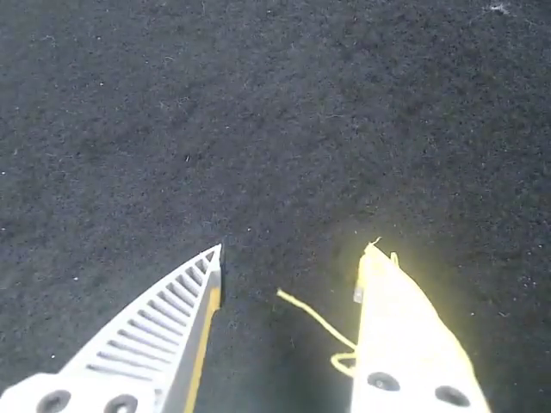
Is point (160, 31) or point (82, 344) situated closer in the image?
point (82, 344)

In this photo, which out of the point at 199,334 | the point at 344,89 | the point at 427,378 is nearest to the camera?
the point at 427,378

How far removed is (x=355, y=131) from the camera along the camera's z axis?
0.189m

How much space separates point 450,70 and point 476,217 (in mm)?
80

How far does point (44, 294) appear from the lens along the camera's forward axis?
0.160 meters

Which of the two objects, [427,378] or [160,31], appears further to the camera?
[160,31]

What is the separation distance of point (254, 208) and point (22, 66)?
146 millimetres

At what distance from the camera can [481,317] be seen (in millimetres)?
160

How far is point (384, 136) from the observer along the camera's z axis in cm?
18.8

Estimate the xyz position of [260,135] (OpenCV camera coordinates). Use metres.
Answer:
(-0.002, -0.032, 0.188)

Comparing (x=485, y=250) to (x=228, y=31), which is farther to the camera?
(x=228, y=31)

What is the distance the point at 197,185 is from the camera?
178mm

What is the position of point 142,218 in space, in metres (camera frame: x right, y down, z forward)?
(-0.054, 0.007, 0.172)

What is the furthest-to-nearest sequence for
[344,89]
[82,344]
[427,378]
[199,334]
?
[344,89]
[82,344]
[199,334]
[427,378]

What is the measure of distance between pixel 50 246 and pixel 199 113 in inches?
3.54

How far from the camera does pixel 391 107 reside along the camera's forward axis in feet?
0.639

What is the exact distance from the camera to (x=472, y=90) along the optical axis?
19.8 centimetres

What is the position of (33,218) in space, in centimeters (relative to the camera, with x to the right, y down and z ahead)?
(-10.2, 0.8, 17.2)

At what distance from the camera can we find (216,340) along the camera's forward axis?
154mm

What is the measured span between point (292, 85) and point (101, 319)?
0.139 m

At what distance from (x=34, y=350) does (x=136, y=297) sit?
42mm

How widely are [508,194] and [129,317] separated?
168mm

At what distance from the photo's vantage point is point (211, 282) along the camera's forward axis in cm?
11.4
